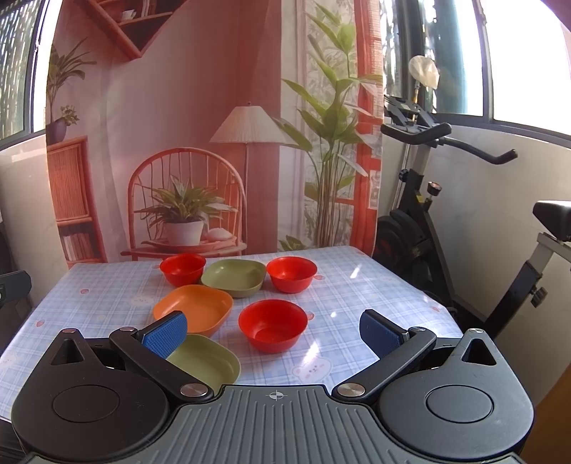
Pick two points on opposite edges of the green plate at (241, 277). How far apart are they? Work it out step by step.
Physical size ≈ 14.7 cm
Edges: (202, 276), (263, 280)
Apparent size = √((263 - 202)² + (280 - 276)²) = 61 px
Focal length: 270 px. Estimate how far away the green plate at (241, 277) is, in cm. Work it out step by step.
Distance = focal length × physical size / apparent size = 270 × 14.7 / 61 = 65.1 cm
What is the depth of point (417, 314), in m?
0.515
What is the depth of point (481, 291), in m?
0.845
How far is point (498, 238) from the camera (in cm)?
75.3
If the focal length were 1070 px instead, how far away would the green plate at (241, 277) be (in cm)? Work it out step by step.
Distance = focal length × physical size / apparent size = 1070 × 14.7 / 61 = 257.9 cm
